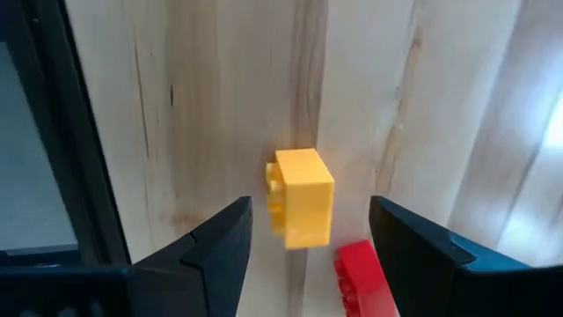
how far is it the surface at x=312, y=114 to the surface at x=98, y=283 11.0 cm
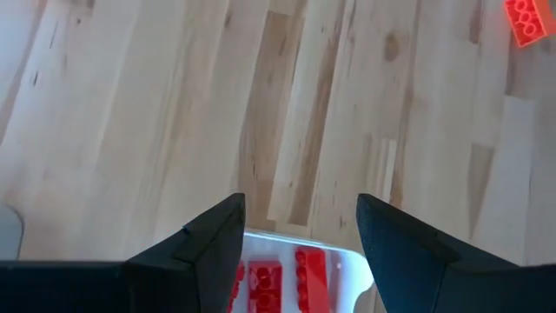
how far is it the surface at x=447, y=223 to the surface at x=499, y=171 9.5 cm
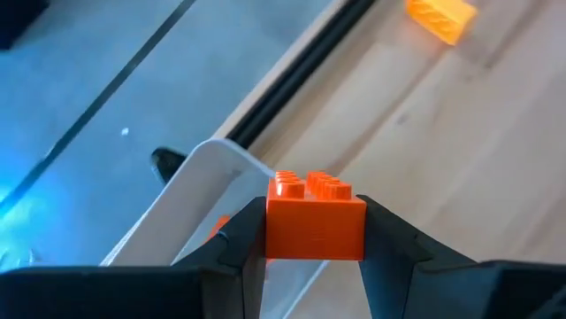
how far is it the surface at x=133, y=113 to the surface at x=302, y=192 168.4 cm
